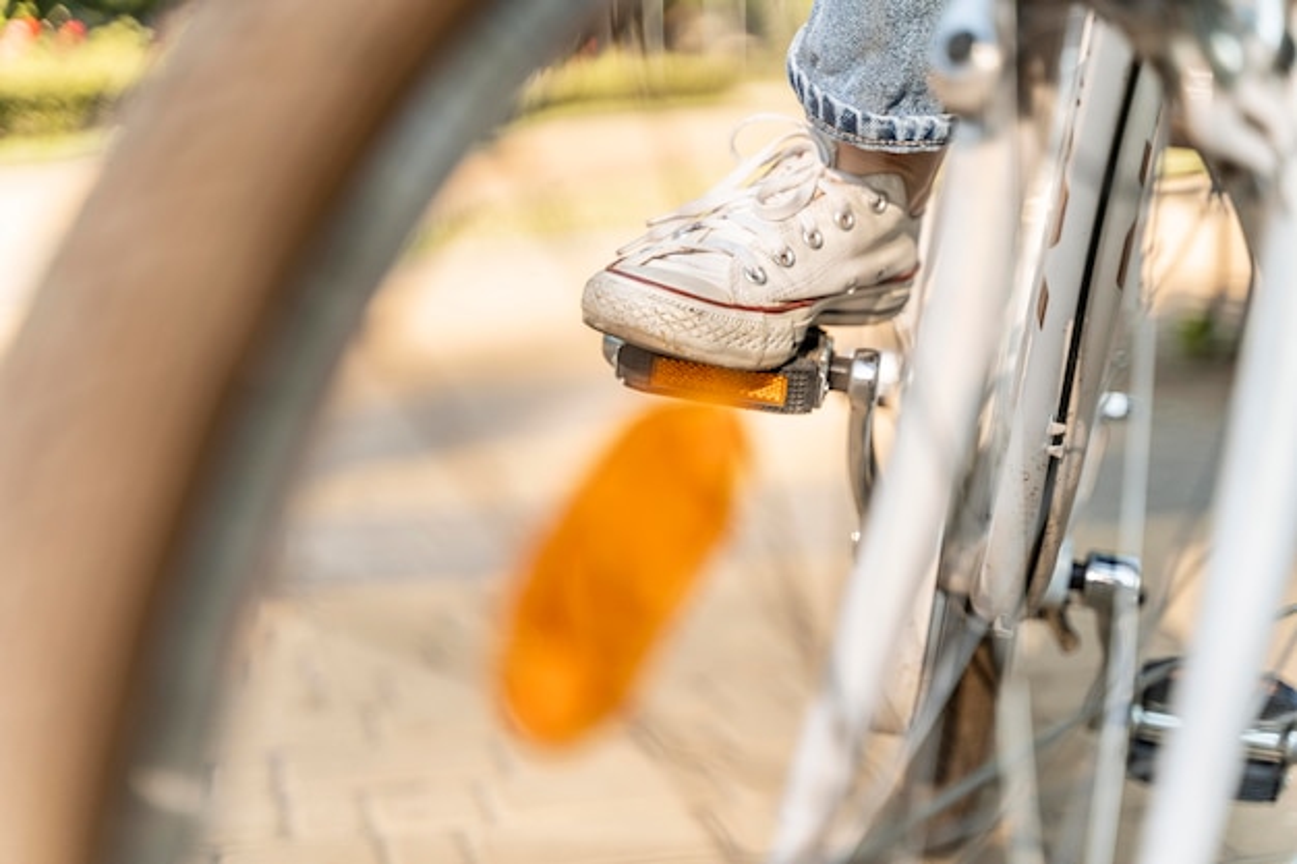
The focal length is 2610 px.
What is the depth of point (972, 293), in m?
1.055
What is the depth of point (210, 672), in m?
0.957
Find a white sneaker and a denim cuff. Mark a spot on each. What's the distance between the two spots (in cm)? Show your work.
White sneaker: at (761, 260), depth ≈ 149.7 cm
Denim cuff: at (869, 121), depth ≈ 150.7 cm
Gap across the image ≈ 10.2 cm
Depth gap = 150.7 - 149.7 = 1.0 cm
Straight-line distance = sqrt(gap across the image^2 + depth gap^2) = sqrt(10.2^2 + 1.0^2) = 10.2 cm
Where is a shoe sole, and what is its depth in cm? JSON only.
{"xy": [726, 322], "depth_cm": 149.4}
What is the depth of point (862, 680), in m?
1.057
